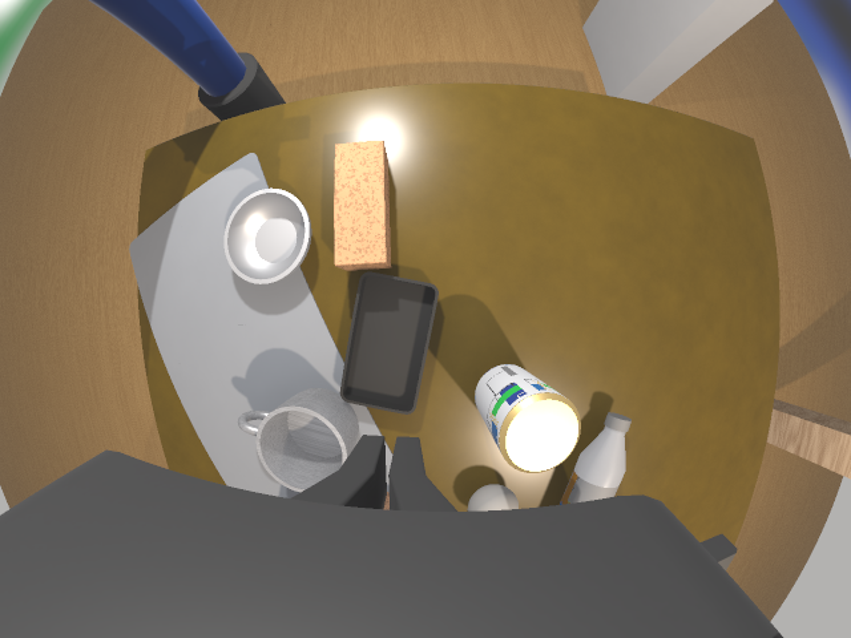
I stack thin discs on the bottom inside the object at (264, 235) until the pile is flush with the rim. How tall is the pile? approximately 2.8 centimeters
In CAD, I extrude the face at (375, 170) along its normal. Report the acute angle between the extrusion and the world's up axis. approximately 1 degree
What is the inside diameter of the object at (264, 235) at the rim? approximately 8.8 centimeters
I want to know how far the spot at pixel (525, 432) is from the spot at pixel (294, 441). approximately 25.2 centimeters
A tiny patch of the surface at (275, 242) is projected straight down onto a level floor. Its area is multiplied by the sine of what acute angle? approximately 90 degrees
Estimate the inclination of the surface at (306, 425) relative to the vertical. approximately 90 degrees
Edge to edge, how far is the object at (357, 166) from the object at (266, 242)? approximately 2.8 centimeters
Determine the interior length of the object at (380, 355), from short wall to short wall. approximately 12.4 centimeters
